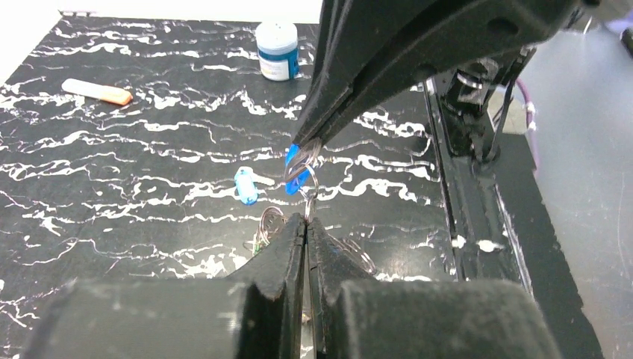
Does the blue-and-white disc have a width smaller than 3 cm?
No
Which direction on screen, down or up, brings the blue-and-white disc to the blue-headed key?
Down
